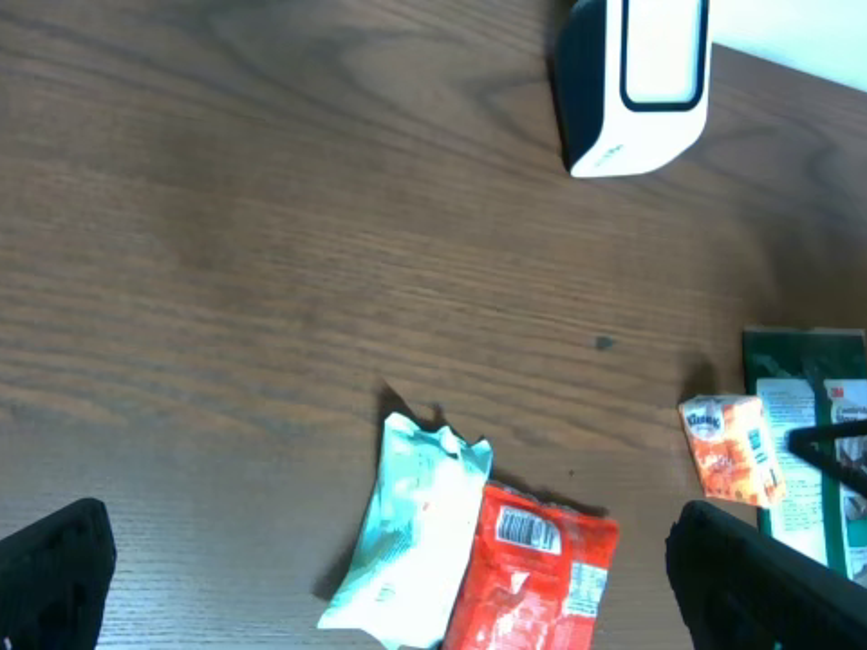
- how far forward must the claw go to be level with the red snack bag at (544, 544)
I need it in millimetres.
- roughly 197 millimetres
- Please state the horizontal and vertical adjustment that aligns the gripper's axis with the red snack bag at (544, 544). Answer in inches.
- 3.9 inches to the right, 8.3 inches down
